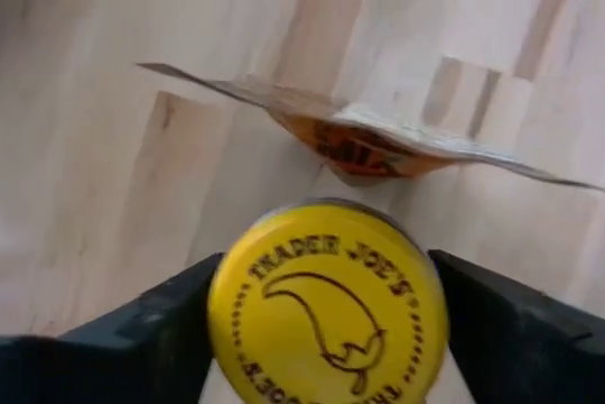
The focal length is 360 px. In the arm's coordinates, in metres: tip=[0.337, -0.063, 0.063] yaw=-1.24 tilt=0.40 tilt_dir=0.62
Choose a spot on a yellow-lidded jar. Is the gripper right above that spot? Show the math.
Yellow-lidded jar: pixel (327, 306)
Where the gripper would land: (323, 269)
Gap right in the image ≈ 0.002 m
Gap up in the image ≈ -0.002 m
Image right, in the arm's axes = (cos(yaw), sin(yaw)) = (cos(-1.24), sin(-1.24)) = (0.325, -0.946)
Image up, in the arm's axes = (-sin(yaw), cos(yaw)) = (0.946, 0.325)
Move = gap right · image right + gap up · image up = 0.002 · (0.325, -0.946) + (-0.002) · (0.946, 0.325) = (-0.001, -0.003) m
New position = tip + move = (0.337, -0.063) + (-0.001, -0.003) = (0.336, -0.066) m
Distance to move = √((-0.001)² + (-0.003)²) = 0.003 m
Lined up (within 0.02 m)? 0.003 < 0.02, so yes
